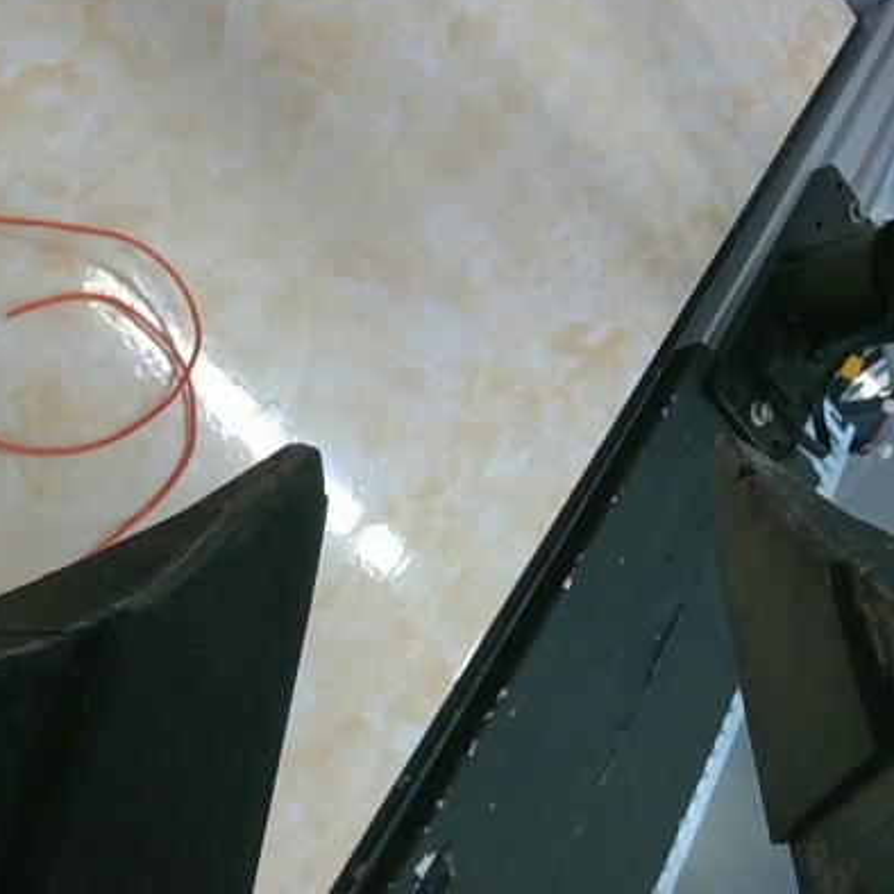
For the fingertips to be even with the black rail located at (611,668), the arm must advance 61 mm.
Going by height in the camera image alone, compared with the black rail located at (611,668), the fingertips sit higher.
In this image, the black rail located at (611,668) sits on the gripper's right.
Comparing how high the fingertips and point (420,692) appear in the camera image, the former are higher.
